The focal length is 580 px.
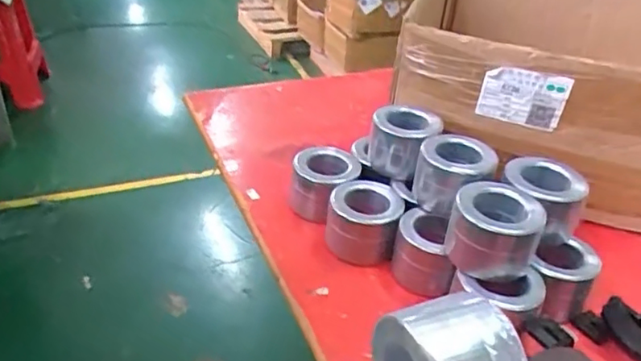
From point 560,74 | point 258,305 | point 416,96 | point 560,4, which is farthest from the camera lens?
point 258,305

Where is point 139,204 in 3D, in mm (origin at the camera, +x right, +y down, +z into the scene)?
(-581, 76, 1854)

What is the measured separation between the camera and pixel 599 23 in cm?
88.0

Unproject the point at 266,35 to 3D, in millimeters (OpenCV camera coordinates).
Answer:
(-270, -721, 2859)

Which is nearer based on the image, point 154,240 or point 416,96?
point 416,96

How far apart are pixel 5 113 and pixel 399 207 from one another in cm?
193.2

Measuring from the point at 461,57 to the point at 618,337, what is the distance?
29.8 cm

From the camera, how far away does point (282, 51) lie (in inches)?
109.93

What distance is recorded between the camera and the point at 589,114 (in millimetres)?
575

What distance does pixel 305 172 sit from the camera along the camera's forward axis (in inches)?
23.04

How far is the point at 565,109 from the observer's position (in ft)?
1.907

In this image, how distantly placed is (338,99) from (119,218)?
1.203m

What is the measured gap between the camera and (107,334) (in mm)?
1603

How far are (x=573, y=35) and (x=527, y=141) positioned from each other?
16.65 inches

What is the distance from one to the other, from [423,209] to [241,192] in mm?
202

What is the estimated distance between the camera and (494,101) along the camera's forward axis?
0.603 meters

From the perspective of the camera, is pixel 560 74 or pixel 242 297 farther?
pixel 242 297

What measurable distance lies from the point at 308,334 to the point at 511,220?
19.0 cm

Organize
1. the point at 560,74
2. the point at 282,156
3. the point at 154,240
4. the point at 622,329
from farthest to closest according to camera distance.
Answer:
the point at 154,240, the point at 282,156, the point at 560,74, the point at 622,329

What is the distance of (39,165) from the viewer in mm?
2014

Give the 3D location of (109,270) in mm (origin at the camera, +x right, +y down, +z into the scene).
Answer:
(-609, 259, 1662)

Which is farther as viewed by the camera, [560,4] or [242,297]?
[242,297]

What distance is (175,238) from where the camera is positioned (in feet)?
5.767
